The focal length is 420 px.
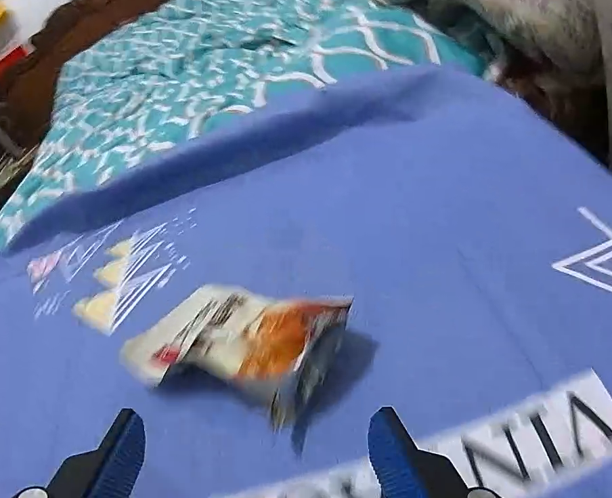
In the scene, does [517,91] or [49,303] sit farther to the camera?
[517,91]

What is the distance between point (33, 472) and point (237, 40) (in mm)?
1099

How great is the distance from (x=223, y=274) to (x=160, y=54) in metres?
1.438

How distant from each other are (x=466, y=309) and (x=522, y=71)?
0.479 meters

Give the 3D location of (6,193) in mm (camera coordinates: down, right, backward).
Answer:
(-316, -1356, -1560)

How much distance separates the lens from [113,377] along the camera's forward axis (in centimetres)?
23.9

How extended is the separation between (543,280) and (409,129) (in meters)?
0.216

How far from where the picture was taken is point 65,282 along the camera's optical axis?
1.229 ft

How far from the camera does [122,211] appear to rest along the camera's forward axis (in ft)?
1.456

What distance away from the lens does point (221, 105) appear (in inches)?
23.18

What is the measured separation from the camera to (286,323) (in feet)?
0.609

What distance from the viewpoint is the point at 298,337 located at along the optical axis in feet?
0.580

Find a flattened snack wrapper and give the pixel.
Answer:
(249,343)

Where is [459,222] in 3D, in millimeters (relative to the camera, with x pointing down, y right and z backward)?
(-19, 97, -251)

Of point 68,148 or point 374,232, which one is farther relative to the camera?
point 68,148

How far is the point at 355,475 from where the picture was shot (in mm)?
148

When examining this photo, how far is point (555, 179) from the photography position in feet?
0.834
